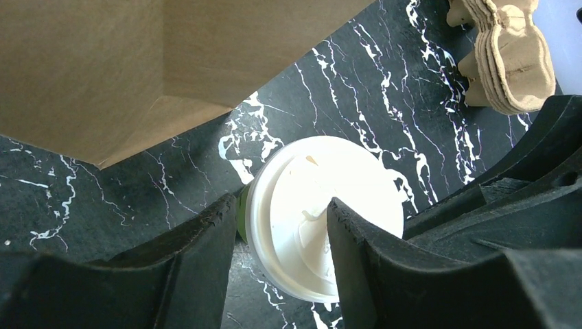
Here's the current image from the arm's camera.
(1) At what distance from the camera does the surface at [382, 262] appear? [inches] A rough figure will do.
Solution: Roughly 3 in.
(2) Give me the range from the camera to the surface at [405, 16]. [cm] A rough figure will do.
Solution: Roughly 36 cm.
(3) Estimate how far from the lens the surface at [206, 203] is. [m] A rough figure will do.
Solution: Roughly 0.25 m.
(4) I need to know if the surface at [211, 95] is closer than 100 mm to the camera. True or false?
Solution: False.
